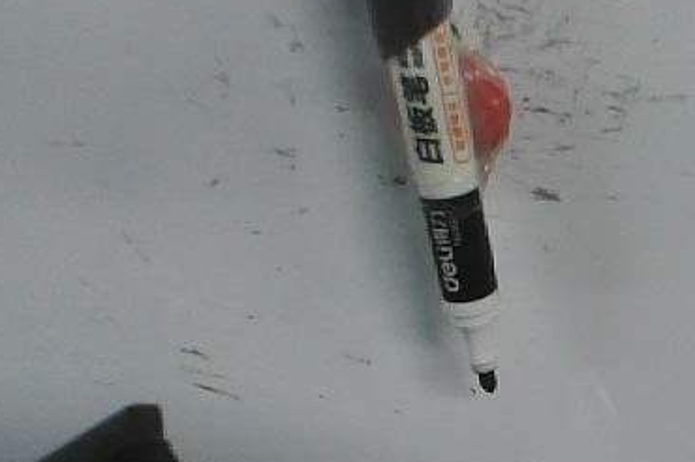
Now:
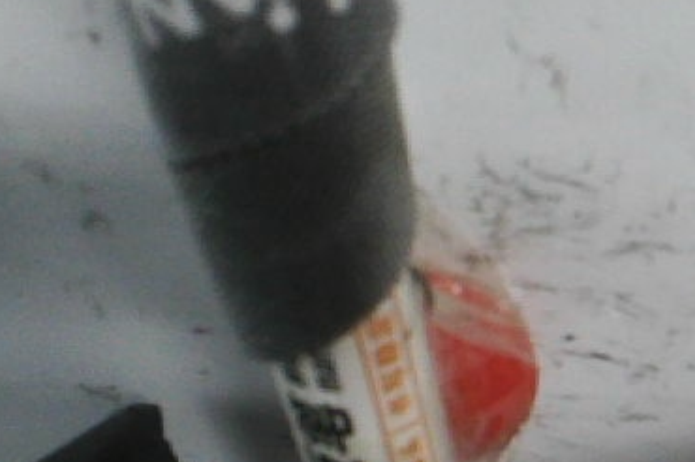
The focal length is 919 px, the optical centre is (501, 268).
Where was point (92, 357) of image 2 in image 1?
[286, 131]
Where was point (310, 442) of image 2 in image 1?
[408, 102]
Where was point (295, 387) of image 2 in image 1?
[403, 69]
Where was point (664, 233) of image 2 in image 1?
[564, 33]
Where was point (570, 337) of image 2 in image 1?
[525, 99]
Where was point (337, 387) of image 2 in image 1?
[422, 65]
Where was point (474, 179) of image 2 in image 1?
[475, 10]
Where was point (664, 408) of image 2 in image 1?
[576, 141]
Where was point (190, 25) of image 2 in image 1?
out of view
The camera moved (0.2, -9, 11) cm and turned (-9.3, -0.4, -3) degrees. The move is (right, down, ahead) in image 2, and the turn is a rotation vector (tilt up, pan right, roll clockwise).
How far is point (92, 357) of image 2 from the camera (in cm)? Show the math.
In image 1: (286, 131)
Lens distortion: small
Corrected for the turn = (286, 131) rotated by (9.3, 0.4, 3) degrees = (296, -38)
Disparity in y = -38 - 357 = -395 px
Pixels from centre = -38 - 268 = -306 px
Depth = (focal length * move down - pixels from centre * move ahead) / disparity = (919 * (-9) - (-306) * 11) / (-395) = (-8271 - (-3366)) / (-395) = -4905 / (-395) = 12.4 cm
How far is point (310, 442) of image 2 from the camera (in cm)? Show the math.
In image 1: (408, 102)
Lens distortion: small
Corrected for the turn = (408, 102) rotated by (9.3, 0.4, 3) degrees = (424, -63)
Disparity in y = -63 - 442 = -505 px
Pixels from centre = -63 - 268 = -331 px
Depth = (focal length * move down - pixels from centre * move ahead) / disparity = (919 * (-9) - (-331) * 11) / (-505) = (-8271 - (-3641)) / (-505) = -4630 / (-505) = 9.2 cm
